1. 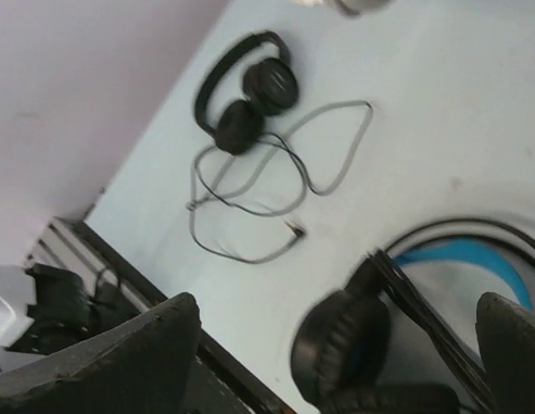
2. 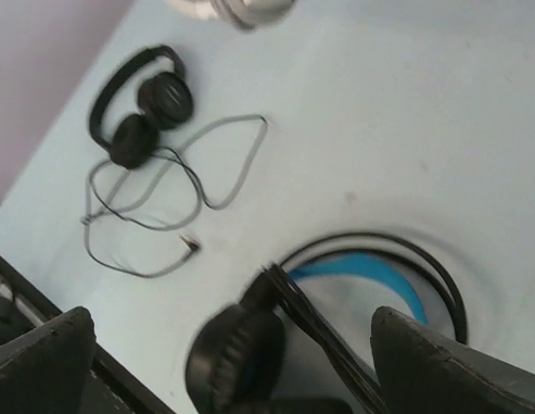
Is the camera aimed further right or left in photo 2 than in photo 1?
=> right
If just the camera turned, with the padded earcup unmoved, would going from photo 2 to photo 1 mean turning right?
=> no
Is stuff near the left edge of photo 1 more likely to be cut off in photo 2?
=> yes
